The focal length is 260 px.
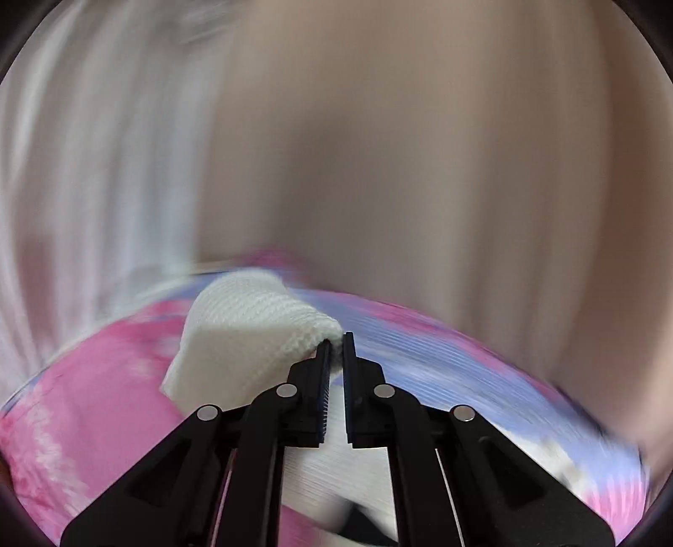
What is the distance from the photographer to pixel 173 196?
0.311 m

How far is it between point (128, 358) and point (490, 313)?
554 millimetres

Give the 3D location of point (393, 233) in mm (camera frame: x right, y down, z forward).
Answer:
(86, -61, 376)

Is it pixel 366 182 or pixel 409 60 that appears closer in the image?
pixel 409 60

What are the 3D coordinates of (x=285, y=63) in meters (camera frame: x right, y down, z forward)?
(-0.065, -0.273, 0.247)

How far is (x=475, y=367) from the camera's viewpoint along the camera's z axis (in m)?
0.370

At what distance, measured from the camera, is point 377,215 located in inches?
14.41

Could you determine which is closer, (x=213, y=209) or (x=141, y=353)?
(x=141, y=353)

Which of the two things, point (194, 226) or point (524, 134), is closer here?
point (524, 134)

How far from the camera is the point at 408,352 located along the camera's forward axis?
36.5 cm

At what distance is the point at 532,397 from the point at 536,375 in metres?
0.073

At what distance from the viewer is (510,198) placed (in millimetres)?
271

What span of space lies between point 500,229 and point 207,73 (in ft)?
1.496

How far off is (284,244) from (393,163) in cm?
22.4

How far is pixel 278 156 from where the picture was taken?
1.111ft

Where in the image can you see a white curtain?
(63,168)

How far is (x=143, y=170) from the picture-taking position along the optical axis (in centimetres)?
24.8

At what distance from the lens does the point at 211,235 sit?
1.326 feet
